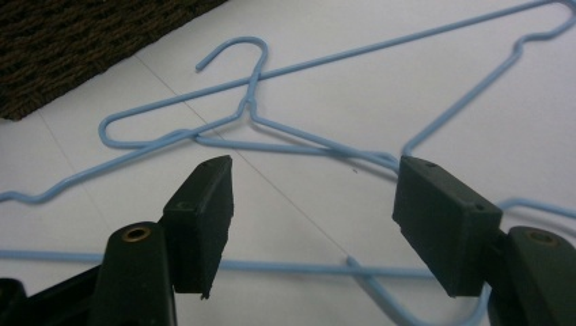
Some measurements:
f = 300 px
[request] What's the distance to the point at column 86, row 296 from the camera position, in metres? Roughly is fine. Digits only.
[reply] 0.06
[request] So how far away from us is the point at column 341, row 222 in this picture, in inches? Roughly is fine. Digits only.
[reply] 7
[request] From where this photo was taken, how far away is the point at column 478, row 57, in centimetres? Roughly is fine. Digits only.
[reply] 23
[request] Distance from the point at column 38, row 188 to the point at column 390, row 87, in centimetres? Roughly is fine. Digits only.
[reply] 26
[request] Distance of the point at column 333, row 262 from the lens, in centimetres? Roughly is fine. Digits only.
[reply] 16
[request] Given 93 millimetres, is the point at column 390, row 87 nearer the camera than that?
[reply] No
